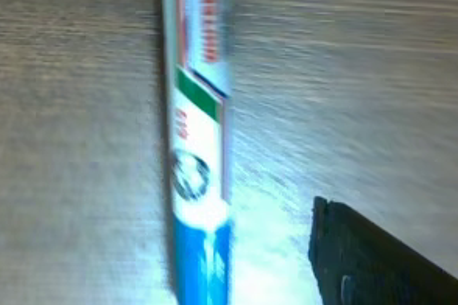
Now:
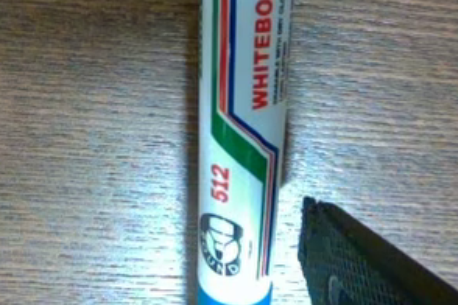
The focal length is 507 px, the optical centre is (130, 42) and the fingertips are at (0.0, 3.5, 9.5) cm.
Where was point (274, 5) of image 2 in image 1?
out of view
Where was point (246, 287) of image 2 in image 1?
[211, 212]
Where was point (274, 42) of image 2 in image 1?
[217, 11]
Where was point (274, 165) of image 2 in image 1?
[228, 111]
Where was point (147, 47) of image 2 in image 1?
[126, 23]
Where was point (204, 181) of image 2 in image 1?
[173, 125]
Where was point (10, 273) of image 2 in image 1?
[18, 216]
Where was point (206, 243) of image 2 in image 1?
[176, 175]
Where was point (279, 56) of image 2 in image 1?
[222, 23]
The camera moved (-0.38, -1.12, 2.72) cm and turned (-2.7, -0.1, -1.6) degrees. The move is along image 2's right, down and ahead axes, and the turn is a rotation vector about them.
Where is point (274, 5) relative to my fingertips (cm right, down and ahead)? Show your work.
Match in image 1: out of view, so can't triangulate
Depth by eye ≈ 7.7 cm
Right of the camera = (x - centre x) × depth / focal length = (274 - 130) × 7.7 / 507 = 2.2 cm
Down from the camera = (y - centre y) × depth / focal length = (5 - 42) × 7.7 / 507 = -0.6 cm
Offset = (right, down, depth) - fingertips = (2.2, -0.6, 7.7) - (0.0, 3.5, 9.5) = (2.2, -4.1, -1.8) cm
Is that point where the fingertips would close? no
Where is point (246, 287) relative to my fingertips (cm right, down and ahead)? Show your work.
Match in image 1: (211, 212)
Lens distortion: small
Without the rotation = (211, 212) rotated by (2.7, 0.1, 1.6) degrees = (206, 188)
Disparity in y = 188 - 287 = -99 px
Pixels from centre = 188 - 42 = 146 px
Depth = (focal length × move down - pixels from centre × move ahead) / disparity = (507 × (-1.12) - 146 × 2.72) / (-99) = (-567.84 - 397.12) / (-99) = -964.96 / (-99) = 9.7 cm
Right of the camera = (x - centre x) × depth / focal length = (246 - 130) × 9.7 / 507 = 2.2 cm
Down from the camera = (y - centre y) × depth / focal length = (287 - 42) × 9.7 / 507 = 4.7 cm
Offset = (right, down, depth) - fingertips = (2.2, 4.7, 9.7) - (0.0, 3.5, 9.5) = (2.2, 1.2, 0.2) cm
Is that point where the fingertips would close? maybe
